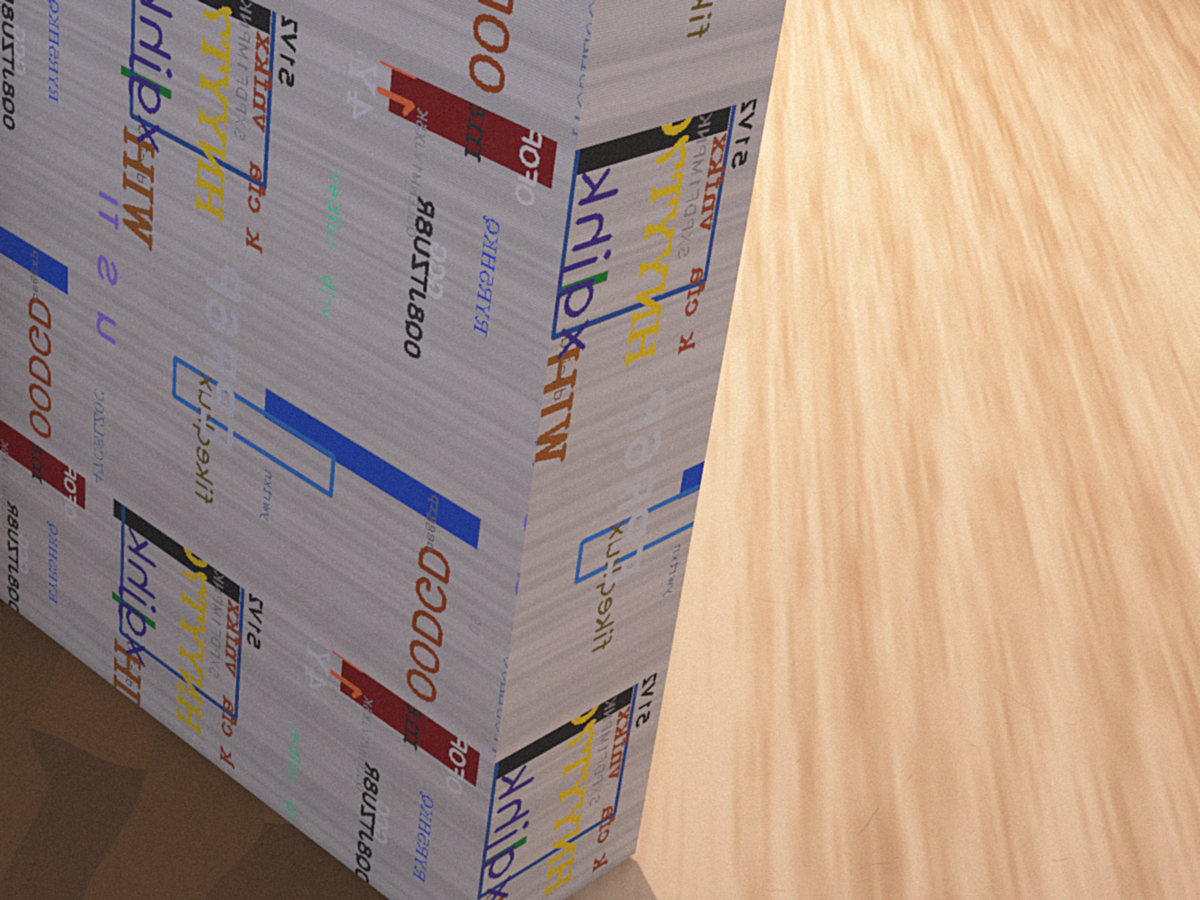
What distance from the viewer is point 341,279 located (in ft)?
1.381

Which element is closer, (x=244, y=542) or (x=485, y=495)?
(x=485, y=495)

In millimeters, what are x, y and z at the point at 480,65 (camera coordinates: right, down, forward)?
(-22, -69, 377)

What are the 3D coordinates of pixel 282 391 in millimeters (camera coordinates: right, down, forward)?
(-67, -12, 445)

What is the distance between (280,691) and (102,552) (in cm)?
6.7

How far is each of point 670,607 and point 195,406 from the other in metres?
0.115

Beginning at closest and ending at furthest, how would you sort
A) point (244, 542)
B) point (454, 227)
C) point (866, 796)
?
point (454, 227)
point (244, 542)
point (866, 796)

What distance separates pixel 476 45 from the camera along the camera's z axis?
376 millimetres

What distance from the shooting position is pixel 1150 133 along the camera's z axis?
1.008 m

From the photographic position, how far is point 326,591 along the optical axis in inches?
17.94

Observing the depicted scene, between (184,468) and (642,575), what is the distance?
0.365ft

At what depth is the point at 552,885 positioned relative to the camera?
0.475 meters

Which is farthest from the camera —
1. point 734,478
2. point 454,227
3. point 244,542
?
point 734,478

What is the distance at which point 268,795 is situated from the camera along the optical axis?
1.626 ft

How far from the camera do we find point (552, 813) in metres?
0.461

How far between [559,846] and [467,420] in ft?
0.375

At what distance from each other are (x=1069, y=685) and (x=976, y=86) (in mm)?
515

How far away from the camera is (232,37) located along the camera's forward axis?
42.2 centimetres

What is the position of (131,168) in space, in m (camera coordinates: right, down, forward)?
(-0.102, -0.062, 0.458)

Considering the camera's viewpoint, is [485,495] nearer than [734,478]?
Yes

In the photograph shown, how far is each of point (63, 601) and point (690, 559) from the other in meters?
0.184

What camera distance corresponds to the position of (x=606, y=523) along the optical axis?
0.427 metres
